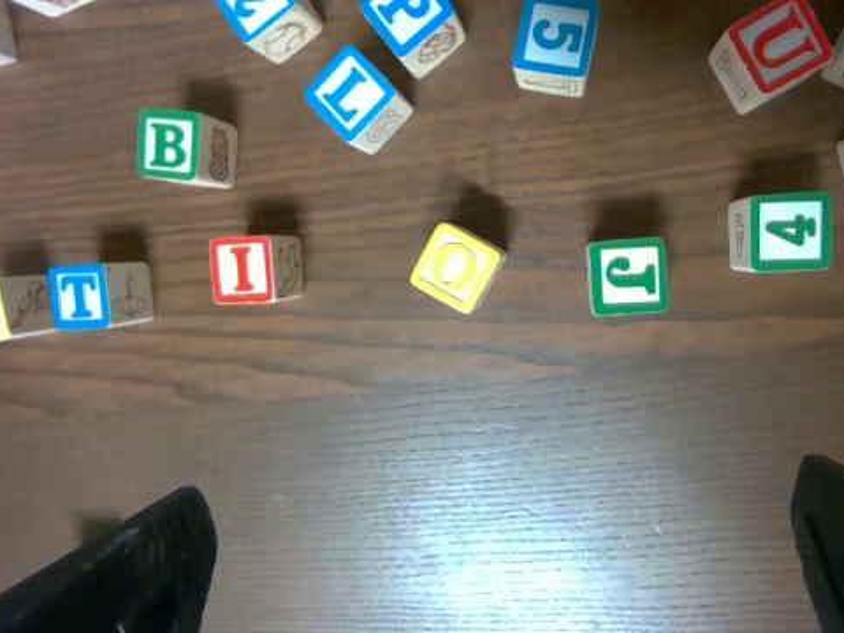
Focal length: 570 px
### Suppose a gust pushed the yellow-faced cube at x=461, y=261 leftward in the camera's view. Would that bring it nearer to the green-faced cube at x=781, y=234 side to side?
no

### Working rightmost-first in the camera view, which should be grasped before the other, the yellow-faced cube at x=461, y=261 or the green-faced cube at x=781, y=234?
the green-faced cube

